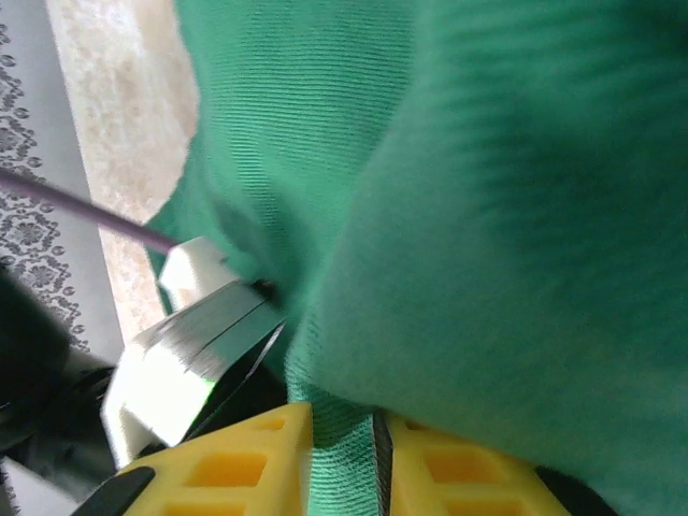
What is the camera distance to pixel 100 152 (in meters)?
0.451

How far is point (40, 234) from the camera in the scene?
557 mm

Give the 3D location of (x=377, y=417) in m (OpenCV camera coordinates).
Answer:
(0.007, 0.031, 0.084)

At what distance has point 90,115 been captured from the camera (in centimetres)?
44.4

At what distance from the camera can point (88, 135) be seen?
1.531 ft

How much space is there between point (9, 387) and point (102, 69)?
0.324 metres

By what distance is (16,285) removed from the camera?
0.162 meters

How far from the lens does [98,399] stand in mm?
183

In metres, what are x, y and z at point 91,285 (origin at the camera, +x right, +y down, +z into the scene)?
(-0.365, 0.033, 0.606)

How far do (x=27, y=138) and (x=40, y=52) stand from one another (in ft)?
0.356

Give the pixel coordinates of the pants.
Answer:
(484, 215)

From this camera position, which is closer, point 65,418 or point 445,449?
point 445,449

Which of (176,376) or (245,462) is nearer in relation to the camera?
(245,462)

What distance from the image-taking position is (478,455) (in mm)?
69

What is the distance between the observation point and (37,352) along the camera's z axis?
0.544ft

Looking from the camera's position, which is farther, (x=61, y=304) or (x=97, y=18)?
(x=61, y=304)

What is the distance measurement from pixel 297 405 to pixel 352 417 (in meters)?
0.012

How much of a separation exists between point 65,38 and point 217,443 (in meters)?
0.534
